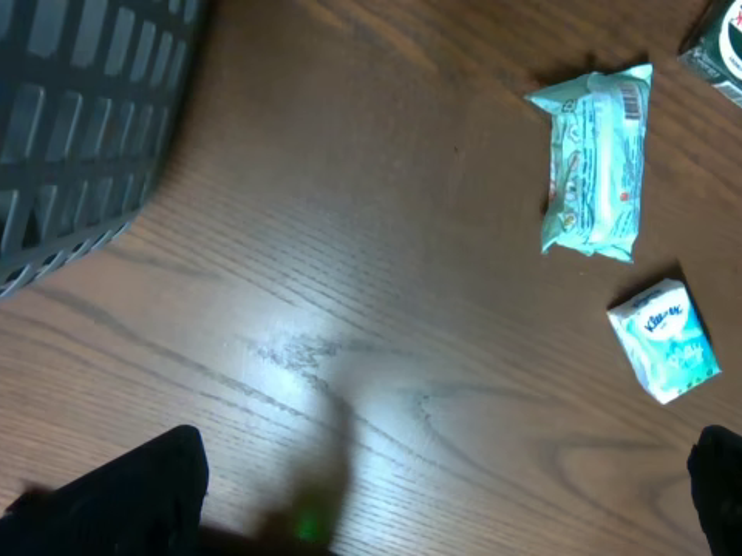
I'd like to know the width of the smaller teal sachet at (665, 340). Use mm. approximately 54 mm
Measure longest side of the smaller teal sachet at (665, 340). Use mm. approximately 76 mm
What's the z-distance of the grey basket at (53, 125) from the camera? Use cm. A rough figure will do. approximately 17 cm
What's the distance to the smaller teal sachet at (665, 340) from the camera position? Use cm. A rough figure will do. approximately 34 cm
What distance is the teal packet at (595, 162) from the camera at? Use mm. approximately 307 mm
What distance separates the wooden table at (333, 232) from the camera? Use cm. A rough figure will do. approximately 34 cm
